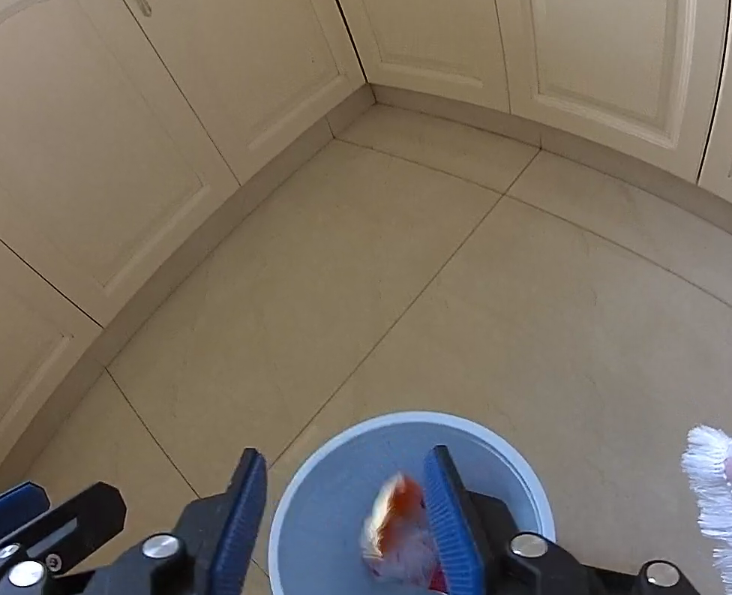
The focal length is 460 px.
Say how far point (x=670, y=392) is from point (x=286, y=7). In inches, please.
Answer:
~40.0 inches.
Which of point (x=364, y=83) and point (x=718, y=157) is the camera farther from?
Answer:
Point (x=364, y=83).
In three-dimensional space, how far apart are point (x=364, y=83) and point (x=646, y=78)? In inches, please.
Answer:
~28.4 inches.
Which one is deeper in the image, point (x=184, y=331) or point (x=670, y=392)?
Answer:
Point (x=184, y=331).
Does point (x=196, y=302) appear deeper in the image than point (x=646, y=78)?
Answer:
Yes.
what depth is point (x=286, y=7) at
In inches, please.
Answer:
~33.4 inches.
